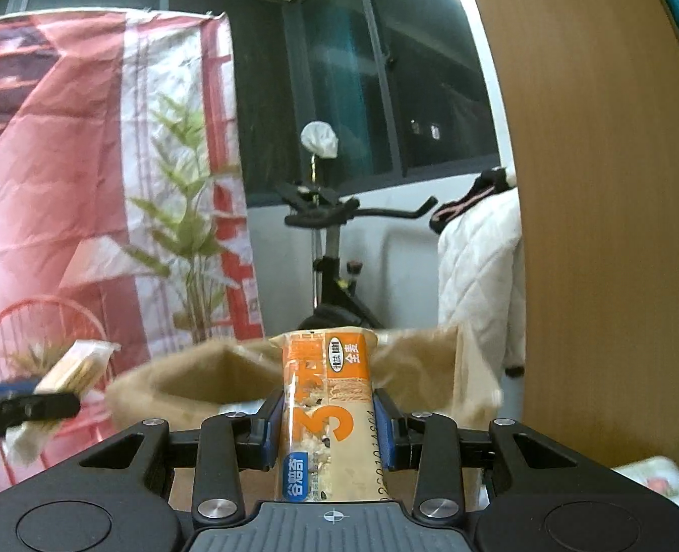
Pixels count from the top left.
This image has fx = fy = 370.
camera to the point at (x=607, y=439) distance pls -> Around 43.5 cm.
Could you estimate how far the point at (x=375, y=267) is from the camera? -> Looks like 154.1 cm.
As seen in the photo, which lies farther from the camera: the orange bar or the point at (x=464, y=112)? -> The point at (x=464, y=112).
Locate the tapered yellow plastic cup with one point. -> This image doesn't seem to have a tapered yellow plastic cup in it.
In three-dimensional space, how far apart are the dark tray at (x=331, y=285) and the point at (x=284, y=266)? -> The camera can't see the dark tray from here.
